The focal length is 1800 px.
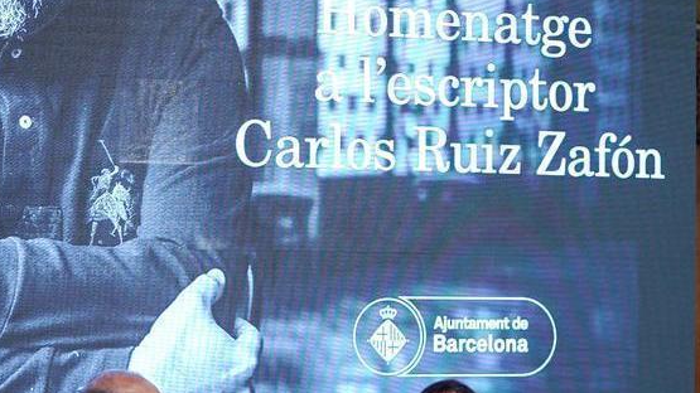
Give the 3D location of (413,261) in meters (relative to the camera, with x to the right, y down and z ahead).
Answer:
(0.20, 0.20, 5.68)

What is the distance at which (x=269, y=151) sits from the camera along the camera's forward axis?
5.56 meters

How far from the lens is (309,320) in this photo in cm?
557

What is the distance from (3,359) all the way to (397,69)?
1512 millimetres

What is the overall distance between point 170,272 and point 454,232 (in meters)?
0.92

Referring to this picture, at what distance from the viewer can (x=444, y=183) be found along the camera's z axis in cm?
574

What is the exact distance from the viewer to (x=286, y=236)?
556cm

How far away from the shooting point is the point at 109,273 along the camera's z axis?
5385 millimetres

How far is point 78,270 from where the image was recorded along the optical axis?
17.6ft

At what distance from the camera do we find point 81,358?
5.35 metres

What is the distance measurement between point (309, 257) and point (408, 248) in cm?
33

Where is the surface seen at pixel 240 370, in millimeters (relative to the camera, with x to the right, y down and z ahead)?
(-333, 531, 5488)

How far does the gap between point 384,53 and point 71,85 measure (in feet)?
3.24

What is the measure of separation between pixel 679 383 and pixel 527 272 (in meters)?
0.67

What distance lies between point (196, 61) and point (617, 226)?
1.49 meters

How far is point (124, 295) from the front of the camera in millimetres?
5392

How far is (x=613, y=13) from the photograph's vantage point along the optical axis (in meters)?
5.98

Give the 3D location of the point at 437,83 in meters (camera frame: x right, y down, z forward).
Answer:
(0.28, -0.36, 5.76)
